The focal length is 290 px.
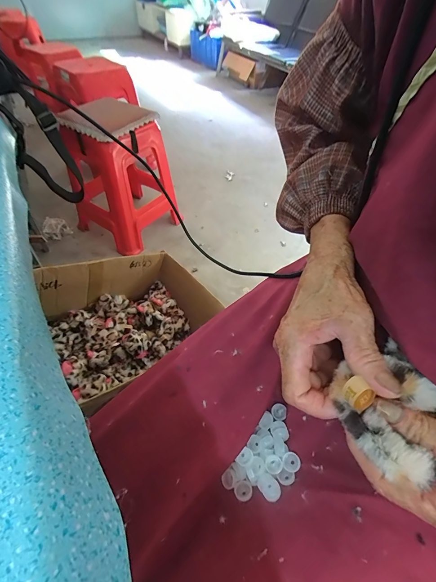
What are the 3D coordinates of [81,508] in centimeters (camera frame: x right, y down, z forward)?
(-5.8, 9.2, 12.1)

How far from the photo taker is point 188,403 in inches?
11.29

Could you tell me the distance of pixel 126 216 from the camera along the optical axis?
3.846ft

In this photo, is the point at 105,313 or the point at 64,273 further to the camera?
the point at 105,313

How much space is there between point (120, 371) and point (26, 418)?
2.385 feet

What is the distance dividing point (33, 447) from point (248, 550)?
0.200m

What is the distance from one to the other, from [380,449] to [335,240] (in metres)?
0.157

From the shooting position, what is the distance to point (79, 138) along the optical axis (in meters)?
1.050

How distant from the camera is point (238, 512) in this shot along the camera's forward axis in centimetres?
25.9

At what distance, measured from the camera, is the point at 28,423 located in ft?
0.430

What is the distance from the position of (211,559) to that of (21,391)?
0.208m

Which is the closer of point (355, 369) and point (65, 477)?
point (65, 477)

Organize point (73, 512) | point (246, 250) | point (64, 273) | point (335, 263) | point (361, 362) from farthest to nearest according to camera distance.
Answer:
point (246, 250) → point (64, 273) → point (335, 263) → point (361, 362) → point (73, 512)

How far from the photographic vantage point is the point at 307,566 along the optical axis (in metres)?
0.212

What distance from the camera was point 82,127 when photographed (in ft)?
3.280

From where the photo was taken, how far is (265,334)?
32.0 cm

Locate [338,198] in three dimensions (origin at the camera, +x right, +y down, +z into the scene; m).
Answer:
(0.113, -0.087, 0.271)

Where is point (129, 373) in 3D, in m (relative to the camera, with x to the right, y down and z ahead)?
(-0.251, 0.234, 0.813)

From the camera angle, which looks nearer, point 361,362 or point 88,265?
point 361,362

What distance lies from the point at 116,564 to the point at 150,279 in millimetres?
920

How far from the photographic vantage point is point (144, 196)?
1.593 metres

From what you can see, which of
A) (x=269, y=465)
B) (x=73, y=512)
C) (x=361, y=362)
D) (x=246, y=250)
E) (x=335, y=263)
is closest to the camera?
(x=73, y=512)

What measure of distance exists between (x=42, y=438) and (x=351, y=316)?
194 mm
